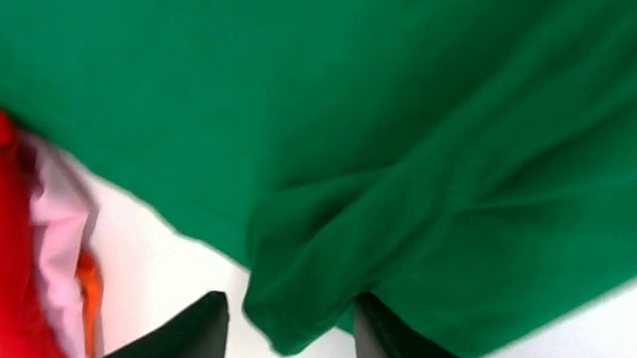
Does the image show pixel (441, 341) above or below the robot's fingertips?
below
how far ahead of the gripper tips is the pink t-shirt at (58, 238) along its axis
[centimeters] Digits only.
6.5
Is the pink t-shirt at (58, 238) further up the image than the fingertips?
yes
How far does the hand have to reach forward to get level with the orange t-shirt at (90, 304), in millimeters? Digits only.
70
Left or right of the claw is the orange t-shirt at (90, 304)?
left
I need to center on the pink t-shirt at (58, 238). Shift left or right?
left
